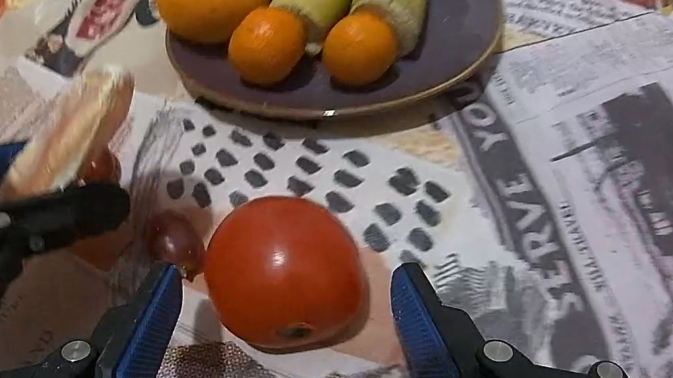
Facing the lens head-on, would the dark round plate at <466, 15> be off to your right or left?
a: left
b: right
a
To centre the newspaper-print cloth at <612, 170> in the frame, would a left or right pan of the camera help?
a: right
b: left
a
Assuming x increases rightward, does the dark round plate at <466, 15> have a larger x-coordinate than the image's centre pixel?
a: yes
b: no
a
